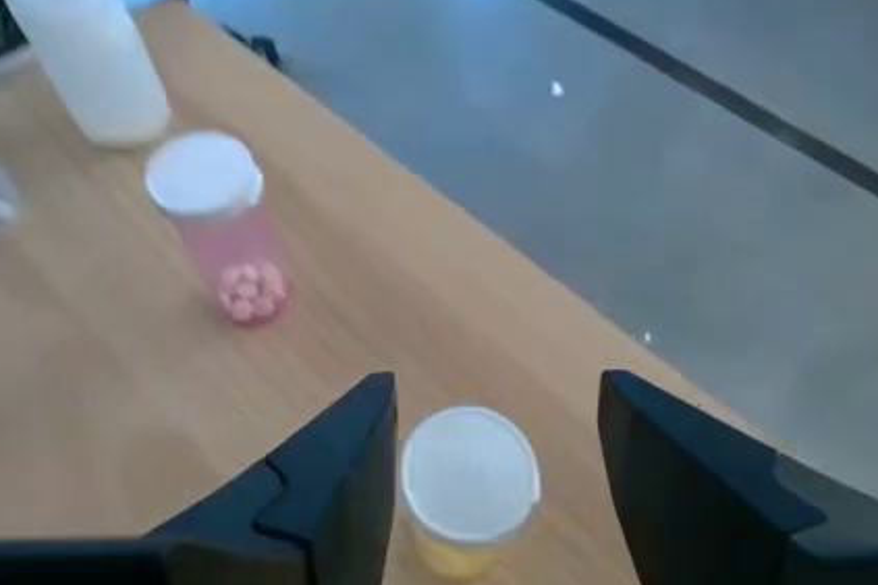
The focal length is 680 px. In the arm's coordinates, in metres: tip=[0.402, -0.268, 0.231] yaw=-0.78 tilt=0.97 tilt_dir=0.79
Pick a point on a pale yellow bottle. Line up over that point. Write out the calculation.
Pale yellow bottle: pixel (463, 500)
Where the gripper would land: (501, 449)
Error right in the image ≈ -0.007 m
Error up in the image ≈ -0.008 m
Image right, in the arm's axes = (cos(yaw), sin(yaw)) = (cos(-0.78), sin(-0.78)) = (0.711, -0.703)
Image up, in the arm's axes = (-sin(yaw), cos(yaw)) = (0.703, 0.711)
Move = error right × image right + error up × image up = -0.007 × (0.711, -0.703) + (-0.008) × (0.703, 0.711) = (-0.011, -0.001) m
Goal = tip + move = (0.402, -0.268) + (-0.011, -0.001) = (0.391, -0.269) m
Length of the move = √((-0.011)² + (-0.001)²) = 0.011 m
Lined up before the move (within 0.02 m)? 0.011 < 0.02, so yes
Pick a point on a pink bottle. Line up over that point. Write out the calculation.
Pink bottle: pixel (229, 241)
Where the gripper would land: (501, 449)
Error right in the image ≈ -0.068 m
Error up in the image ≈ 0.065 m
Image right, in the arm's axes = (cos(yaw), sin(yaw)) = (cos(-0.78), sin(-0.78)) = (0.711, -0.703)
Image up, in the arm's axes = (-sin(yaw), cos(yaw)) = (0.703, 0.711)
Move = error right × image right + error up × image up = -0.068 × (0.711, -0.703) + 0.065 × (0.703, 0.711) = (-0.003, 0.094) m
Goal = tip + move = (0.402, -0.268) + (-0.003, 0.094) = (0.399, -0.174) m
Length of the move = √((-0.003)² + 0.094²) = 0.094 m
Lined up before the move (within 0.02 m)? 0.094 ≥ 0.02, so no
